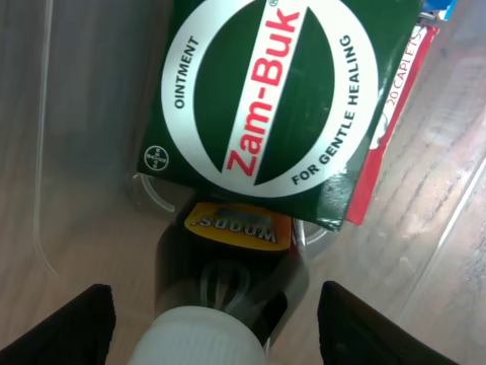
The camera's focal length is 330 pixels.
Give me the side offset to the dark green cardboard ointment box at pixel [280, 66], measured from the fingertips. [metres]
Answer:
0.020 metres to the right.
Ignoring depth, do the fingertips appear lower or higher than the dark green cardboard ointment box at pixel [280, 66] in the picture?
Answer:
Lower.
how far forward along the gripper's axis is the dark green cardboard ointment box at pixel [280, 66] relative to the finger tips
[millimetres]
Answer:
23 millimetres.
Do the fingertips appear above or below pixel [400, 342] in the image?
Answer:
Above.
